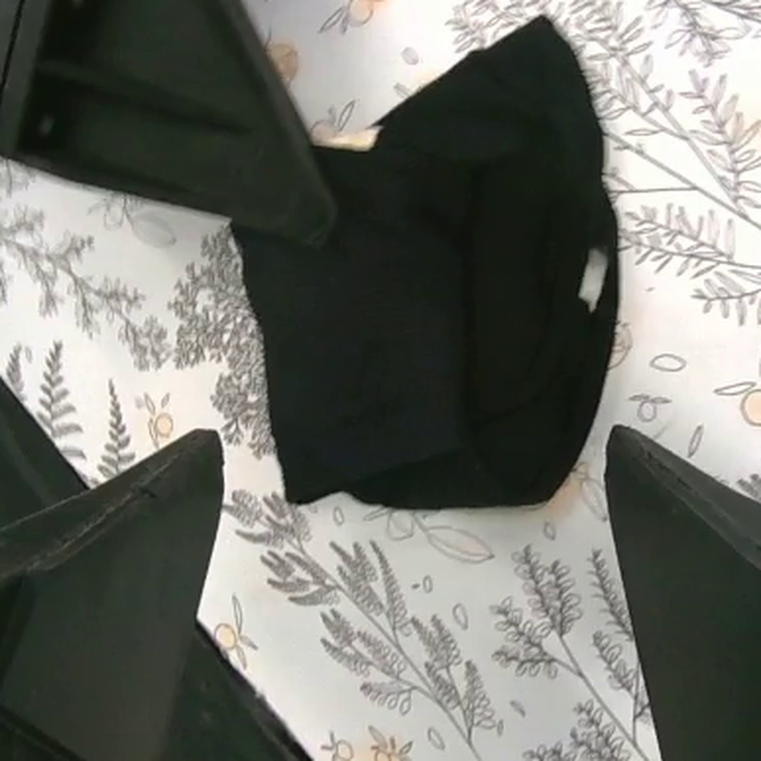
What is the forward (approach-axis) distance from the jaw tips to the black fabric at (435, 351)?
Approximately 0.051m.
